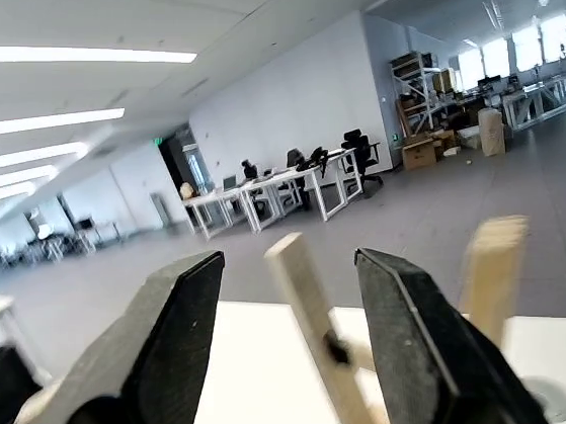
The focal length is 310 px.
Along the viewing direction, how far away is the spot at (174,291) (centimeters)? 6.8 cm
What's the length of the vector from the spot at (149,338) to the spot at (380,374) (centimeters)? 5.8 cm
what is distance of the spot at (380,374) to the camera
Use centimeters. 7.7 cm
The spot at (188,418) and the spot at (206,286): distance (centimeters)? 3.1 cm
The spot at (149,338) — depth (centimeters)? 5.7 cm
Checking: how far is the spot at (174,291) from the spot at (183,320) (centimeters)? 0.7 cm
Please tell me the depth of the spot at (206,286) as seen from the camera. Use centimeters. 8.3 cm
